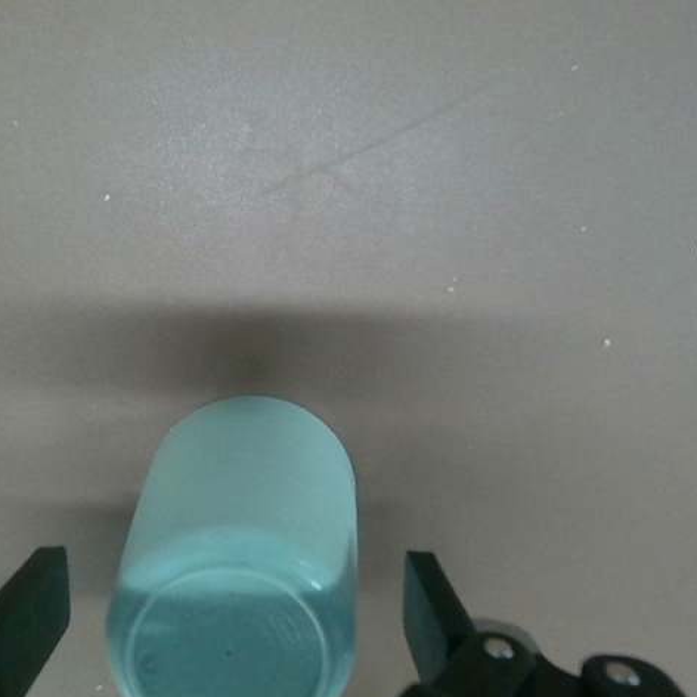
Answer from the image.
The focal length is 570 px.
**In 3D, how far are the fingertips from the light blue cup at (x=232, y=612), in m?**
0.048

